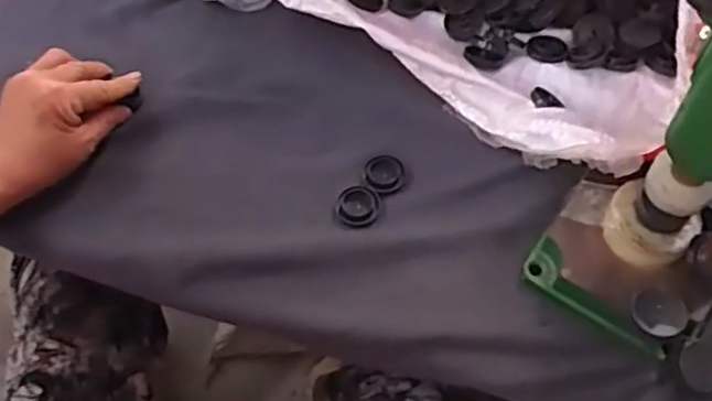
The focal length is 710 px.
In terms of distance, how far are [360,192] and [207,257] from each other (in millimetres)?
124

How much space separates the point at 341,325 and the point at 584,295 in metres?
0.16

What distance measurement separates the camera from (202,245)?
52.4cm

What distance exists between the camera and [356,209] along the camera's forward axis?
0.53 meters

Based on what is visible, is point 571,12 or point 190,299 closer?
point 190,299

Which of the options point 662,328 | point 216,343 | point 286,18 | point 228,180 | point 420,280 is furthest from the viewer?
point 216,343

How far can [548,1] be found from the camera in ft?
1.94

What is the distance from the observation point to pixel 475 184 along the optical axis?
53.9cm

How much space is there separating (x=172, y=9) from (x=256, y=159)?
0.18 meters

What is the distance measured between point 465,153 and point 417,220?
0.07 metres

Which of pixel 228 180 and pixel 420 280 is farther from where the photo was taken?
pixel 228 180

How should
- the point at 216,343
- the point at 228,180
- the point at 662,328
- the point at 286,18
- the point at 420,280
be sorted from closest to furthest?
the point at 662,328 < the point at 420,280 < the point at 228,180 < the point at 286,18 < the point at 216,343

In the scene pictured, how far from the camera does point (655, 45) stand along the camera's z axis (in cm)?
57.5

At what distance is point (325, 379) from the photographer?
2.862ft

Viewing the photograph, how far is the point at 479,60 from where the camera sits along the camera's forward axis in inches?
23.18

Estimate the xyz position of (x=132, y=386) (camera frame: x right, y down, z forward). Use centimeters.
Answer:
(-19.2, 16.0, 61.0)

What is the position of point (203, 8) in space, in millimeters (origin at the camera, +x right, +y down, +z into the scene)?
(-137, -173, 638)

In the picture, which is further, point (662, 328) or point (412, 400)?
point (412, 400)

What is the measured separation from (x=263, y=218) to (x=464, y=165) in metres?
0.16

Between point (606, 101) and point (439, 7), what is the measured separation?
0.540ft

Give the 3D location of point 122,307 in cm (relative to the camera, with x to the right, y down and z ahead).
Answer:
(-21.3, 9.8, 64.7)

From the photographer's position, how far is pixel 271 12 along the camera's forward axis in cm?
63.0

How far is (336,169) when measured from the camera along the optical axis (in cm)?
55.7
